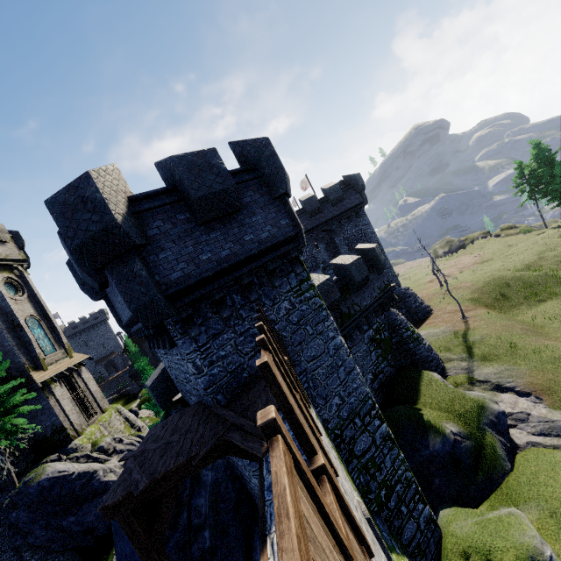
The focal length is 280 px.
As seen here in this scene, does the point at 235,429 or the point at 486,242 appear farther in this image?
the point at 486,242

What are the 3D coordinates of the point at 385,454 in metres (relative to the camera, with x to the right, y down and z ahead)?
(3.76, 6.25, 10.07)

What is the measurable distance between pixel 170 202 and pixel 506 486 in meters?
16.7

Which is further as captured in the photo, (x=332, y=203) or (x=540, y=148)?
(x=540, y=148)

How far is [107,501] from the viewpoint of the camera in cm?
572

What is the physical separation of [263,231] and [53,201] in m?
5.13

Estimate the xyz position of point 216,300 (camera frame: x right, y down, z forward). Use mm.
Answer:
(-1729, 537, 7633)

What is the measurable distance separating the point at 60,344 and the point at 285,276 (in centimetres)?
2849

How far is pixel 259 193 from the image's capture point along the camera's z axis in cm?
891

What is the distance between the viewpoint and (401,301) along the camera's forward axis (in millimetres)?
28297

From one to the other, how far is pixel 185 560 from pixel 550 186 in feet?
192

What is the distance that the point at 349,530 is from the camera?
2.54 meters

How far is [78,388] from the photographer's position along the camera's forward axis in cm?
2655

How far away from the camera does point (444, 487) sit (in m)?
13.0

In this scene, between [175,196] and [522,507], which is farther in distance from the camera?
[522,507]

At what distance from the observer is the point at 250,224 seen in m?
8.48

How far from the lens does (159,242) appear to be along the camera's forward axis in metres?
7.00

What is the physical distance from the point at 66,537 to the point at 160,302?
23633mm

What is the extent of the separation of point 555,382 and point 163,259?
19784 mm

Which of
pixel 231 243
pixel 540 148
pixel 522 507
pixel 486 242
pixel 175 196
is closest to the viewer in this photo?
pixel 175 196

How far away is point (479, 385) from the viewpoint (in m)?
16.7

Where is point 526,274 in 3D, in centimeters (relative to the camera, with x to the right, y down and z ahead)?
(2360, -55, 2692)

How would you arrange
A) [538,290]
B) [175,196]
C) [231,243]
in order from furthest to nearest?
1. [538,290]
2. [231,243]
3. [175,196]
